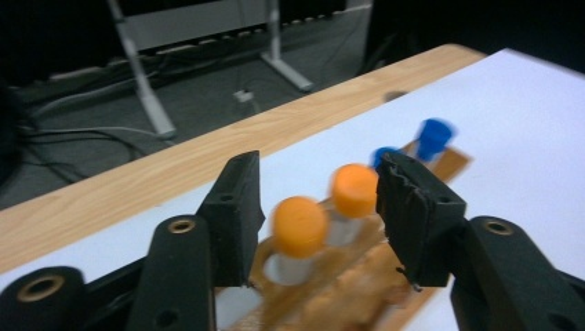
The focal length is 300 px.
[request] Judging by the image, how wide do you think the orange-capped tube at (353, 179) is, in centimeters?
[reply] 1.7
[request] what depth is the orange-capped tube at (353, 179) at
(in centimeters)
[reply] 12.1
